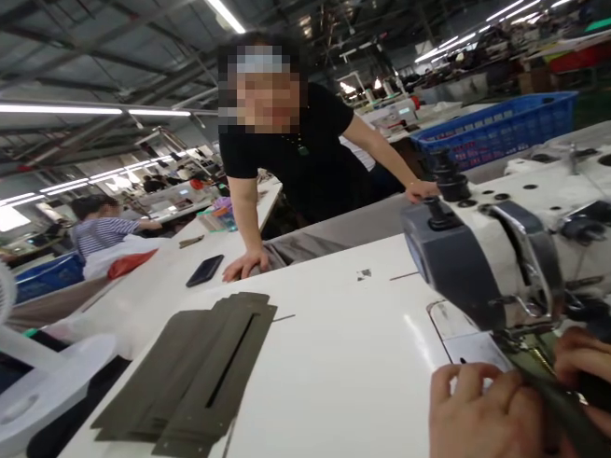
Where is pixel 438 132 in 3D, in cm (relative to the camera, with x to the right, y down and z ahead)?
(76.8, -74.3, 156.7)

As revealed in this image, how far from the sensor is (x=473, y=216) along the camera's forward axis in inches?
6.43

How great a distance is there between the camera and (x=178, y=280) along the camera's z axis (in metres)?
1.013

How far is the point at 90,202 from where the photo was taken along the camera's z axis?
2.087m

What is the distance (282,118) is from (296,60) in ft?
0.589

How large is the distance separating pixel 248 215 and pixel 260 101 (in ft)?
1.307

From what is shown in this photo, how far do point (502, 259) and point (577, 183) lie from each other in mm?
73

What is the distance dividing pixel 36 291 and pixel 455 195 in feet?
10.660

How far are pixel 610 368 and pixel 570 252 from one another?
0.421 ft

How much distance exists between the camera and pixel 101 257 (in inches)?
64.42

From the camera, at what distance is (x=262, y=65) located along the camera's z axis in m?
0.629

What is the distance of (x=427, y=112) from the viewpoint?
289.7 cm

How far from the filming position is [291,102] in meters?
0.660

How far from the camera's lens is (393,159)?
829mm

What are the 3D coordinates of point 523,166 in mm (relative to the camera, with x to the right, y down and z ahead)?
(167, -63, 204)

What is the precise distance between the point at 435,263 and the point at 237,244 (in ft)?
3.222

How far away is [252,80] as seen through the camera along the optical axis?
0.633 metres

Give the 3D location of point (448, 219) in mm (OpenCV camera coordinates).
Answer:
(87, -8, 170)
